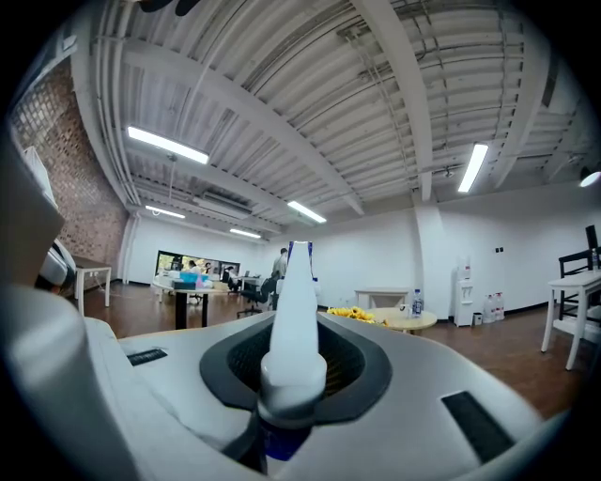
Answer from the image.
Along the camera's viewing axis, point (178, 318) is 1.62 m out.
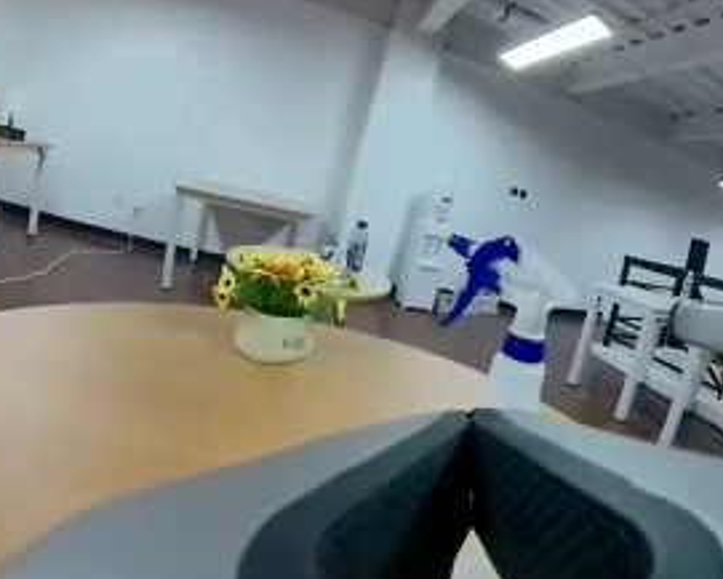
Along the camera's viewing axis, point (166, 86) is 3.59 m out.
